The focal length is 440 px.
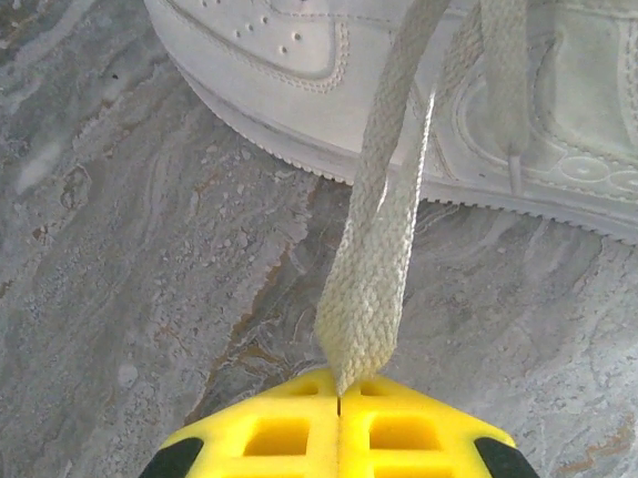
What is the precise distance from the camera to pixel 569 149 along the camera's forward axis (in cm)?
10.5

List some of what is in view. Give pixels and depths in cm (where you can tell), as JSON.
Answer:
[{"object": "sneaker", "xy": [305, 32], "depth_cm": 13.0}, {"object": "white lace", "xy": [374, 253]}]

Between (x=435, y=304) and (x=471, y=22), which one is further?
(x=435, y=304)

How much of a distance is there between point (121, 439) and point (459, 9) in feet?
0.71

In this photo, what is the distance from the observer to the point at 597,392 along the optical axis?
15.6cm

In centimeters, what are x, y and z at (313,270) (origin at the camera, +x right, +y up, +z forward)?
(-0.2, -1.3, 18.5)

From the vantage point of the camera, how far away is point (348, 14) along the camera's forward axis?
0.395ft

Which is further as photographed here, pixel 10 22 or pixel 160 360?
pixel 10 22

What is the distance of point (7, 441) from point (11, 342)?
0.05 metres

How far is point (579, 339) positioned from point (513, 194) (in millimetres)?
66

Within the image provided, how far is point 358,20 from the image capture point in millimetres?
120

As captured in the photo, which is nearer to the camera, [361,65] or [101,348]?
[361,65]

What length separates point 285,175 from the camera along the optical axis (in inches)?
7.51

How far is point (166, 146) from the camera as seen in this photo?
0.21 meters

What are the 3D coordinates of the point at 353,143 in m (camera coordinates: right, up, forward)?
(0.012, 0.033, 0.150)

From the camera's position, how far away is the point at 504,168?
0.398 ft

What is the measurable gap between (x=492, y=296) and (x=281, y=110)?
0.349ft

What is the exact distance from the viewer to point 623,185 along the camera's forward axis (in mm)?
106
